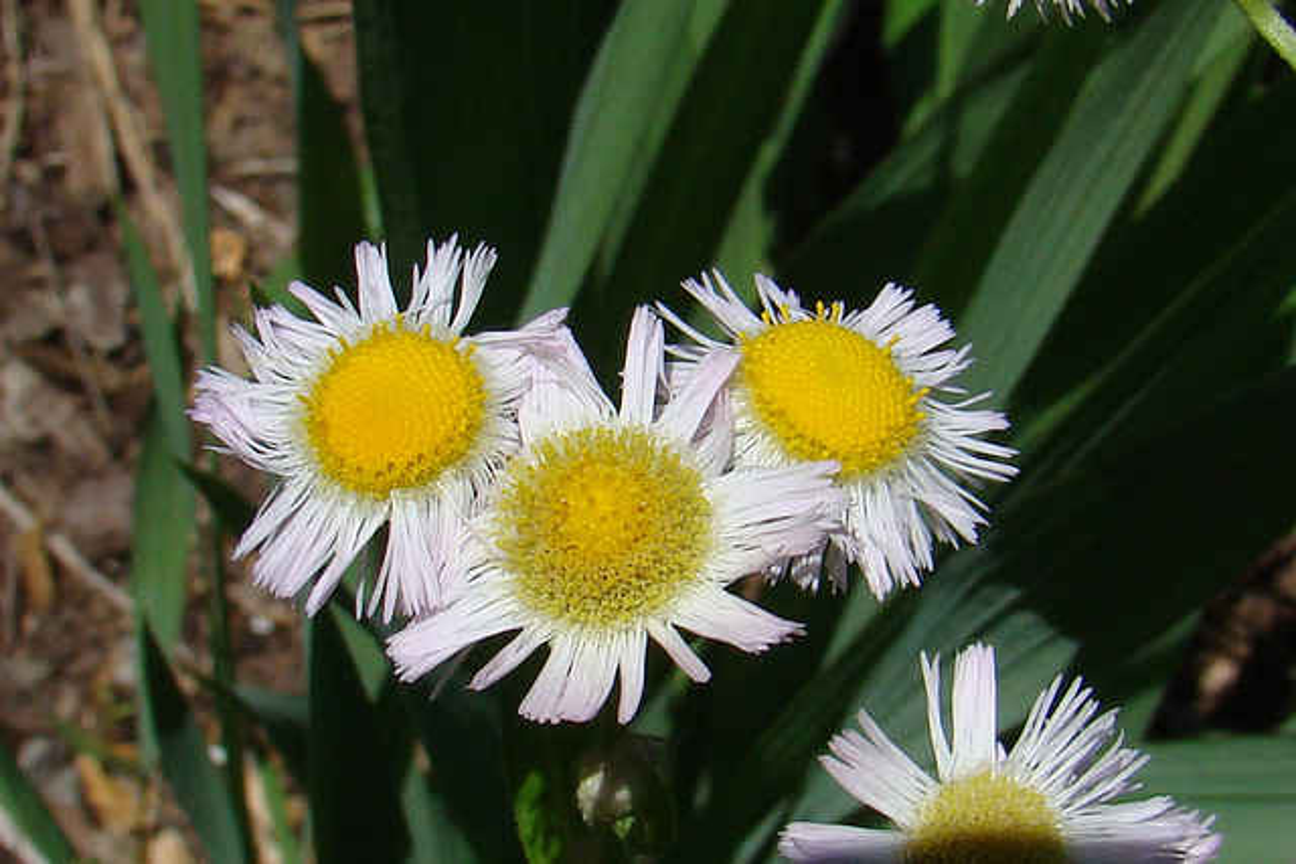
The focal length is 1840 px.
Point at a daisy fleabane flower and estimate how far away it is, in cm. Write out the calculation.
Position in the image: (618, 539)
Endpoints: (403, 676), (727, 446)
Apparent size = √((727 - 403)² + (676 - 446)²) = 397 px
Real size ≈ 1.8 cm
Depth = focal length × real size / apparent size = 1840 × 1.8 / 397 = 8.3 cm
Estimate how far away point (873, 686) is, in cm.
9.5
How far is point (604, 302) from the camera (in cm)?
11.3
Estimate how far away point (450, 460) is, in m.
0.09
